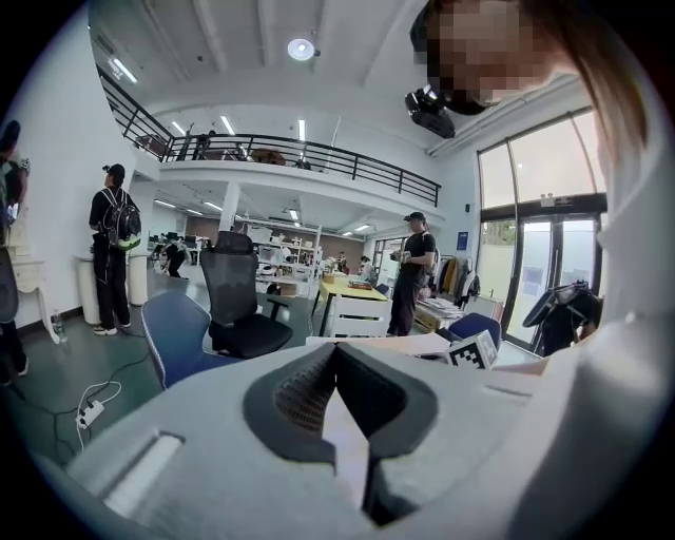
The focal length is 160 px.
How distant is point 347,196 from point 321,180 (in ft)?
2.178

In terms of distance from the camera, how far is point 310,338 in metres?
0.602

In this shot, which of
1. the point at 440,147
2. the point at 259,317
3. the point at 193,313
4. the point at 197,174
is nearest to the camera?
the point at 193,313

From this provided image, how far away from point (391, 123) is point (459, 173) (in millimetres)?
2344

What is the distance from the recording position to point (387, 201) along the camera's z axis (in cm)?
354.4

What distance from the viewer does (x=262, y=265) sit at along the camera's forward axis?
346.5cm

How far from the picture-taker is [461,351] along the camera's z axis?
214 mm

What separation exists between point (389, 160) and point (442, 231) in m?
2.417

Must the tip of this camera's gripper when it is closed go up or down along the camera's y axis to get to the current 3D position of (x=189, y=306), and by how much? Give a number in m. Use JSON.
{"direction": "down", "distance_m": 0.153}

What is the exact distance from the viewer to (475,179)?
2838 mm

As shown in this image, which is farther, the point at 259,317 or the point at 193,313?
the point at 259,317

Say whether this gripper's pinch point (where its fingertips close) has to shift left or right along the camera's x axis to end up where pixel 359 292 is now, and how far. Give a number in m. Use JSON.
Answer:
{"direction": "right", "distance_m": 0.237}

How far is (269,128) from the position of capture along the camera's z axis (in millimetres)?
4382

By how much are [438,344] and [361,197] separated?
3.347m

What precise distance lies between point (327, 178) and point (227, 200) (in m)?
2.176

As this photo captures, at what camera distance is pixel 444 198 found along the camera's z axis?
3.820 meters

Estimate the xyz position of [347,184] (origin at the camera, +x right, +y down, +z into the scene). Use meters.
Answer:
(0.250, -1.755, 3.213)

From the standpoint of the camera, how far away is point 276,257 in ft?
11.135

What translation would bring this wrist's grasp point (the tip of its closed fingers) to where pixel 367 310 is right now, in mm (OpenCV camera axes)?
(185, 225, 831)

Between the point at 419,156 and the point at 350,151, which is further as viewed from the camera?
the point at 419,156

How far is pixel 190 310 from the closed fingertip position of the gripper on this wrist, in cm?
90.8

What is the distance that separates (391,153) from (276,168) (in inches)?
122.47

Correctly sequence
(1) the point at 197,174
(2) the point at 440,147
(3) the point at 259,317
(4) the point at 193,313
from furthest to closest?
(2) the point at 440,147 → (1) the point at 197,174 → (3) the point at 259,317 → (4) the point at 193,313

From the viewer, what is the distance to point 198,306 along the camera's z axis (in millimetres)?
667

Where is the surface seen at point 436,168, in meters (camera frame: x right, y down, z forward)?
(3.097, -3.006, 3.998)

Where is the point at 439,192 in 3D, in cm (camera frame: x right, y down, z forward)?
(306.8, -216.4, 400.4)
